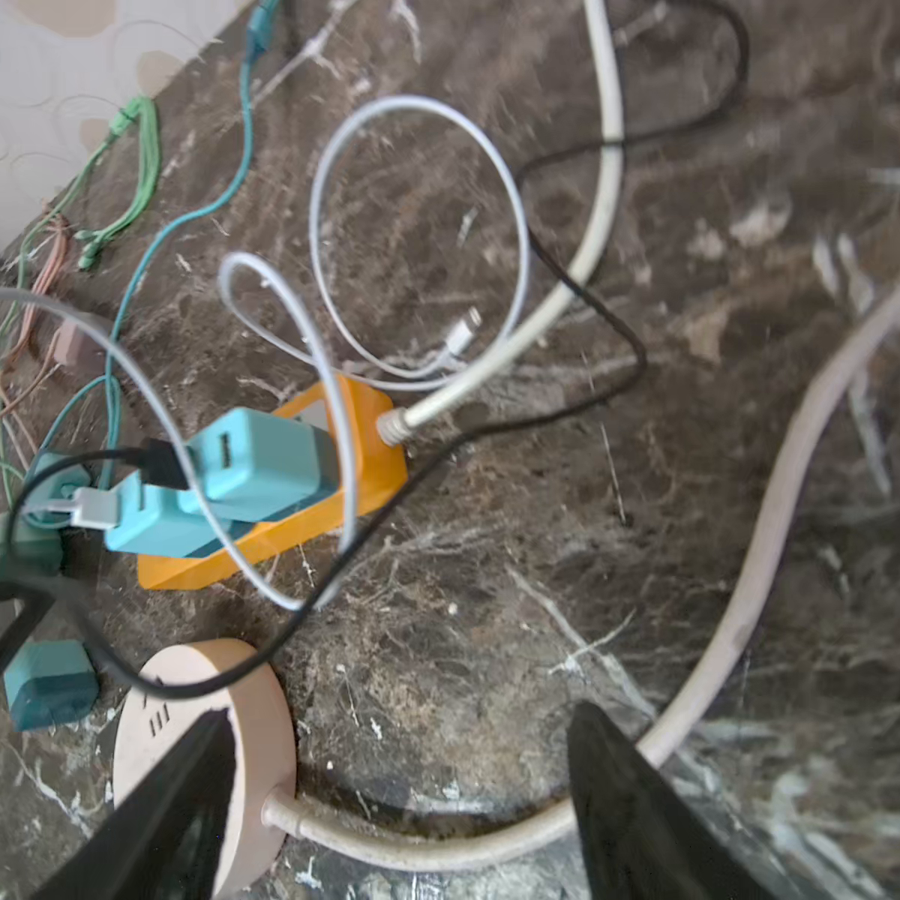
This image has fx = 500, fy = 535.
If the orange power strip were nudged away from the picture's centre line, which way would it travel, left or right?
Left
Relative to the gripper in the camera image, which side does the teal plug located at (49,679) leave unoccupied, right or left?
Right
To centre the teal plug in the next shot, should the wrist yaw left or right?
Left
